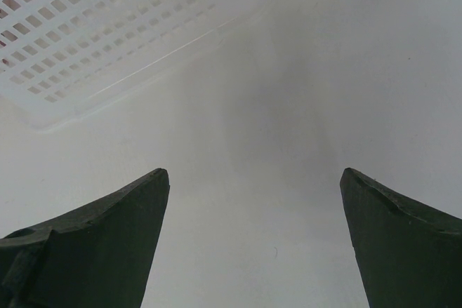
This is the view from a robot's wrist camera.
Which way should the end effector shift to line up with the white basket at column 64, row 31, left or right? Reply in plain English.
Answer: Left!
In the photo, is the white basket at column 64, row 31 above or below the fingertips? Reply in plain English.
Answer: In the photo, the white basket at column 64, row 31 is above the fingertips.
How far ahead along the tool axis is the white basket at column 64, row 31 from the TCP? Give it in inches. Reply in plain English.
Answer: Estimated 4.3 inches.
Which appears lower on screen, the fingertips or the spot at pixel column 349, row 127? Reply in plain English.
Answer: In the 2D image, the fingertips appear lower than the spot at pixel column 349, row 127.
